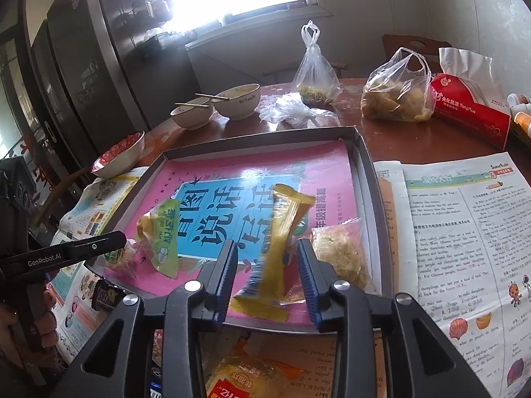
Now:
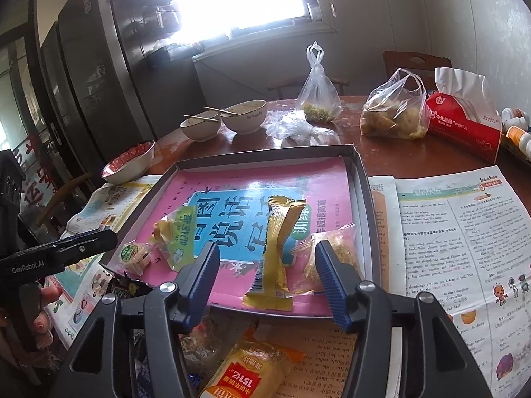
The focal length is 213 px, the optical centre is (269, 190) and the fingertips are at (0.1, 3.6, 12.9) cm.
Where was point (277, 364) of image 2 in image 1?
[270, 382]
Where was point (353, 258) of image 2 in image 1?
[361, 258]
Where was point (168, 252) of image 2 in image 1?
[152, 250]
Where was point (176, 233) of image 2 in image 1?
[159, 229]
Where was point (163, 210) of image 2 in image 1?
[150, 204]
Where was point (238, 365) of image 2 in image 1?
[227, 382]
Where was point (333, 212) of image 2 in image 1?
[335, 202]
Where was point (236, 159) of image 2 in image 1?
[227, 146]
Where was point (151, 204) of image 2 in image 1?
[138, 198]
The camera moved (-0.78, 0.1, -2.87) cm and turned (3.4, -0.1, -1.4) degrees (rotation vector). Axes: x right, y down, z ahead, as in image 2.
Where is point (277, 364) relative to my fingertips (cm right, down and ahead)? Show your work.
Same point in image 1: (270, 382)
Lens distortion: too large to triangulate
Depth by eye ≈ 11.1 cm
Right of the camera ≈ 0.6 cm
Down from the camera ≈ 12.1 cm
Offset = (right, down, depth) − fingertips = (0.6, 12.1, 11.1) − (0.1, 3.6, 12.9) = (0.5, 8.5, -1.8) cm
If I closed now, would that point be between the fingertips? no
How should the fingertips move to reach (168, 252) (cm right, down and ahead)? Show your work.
Same point in image 1: (152, 250)
Lens distortion: too large to triangulate
Depth by eye ≈ 21.7 cm
Right of the camera ≈ -11.6 cm
Down from the camera ≈ 7.1 cm
Offset = (right, down, depth) − fingertips = (-11.6, 7.1, 21.7) − (0.1, 3.6, 12.9) = (-11.7, 3.5, 8.8) cm
If I closed now, would that point be between the fingertips? no
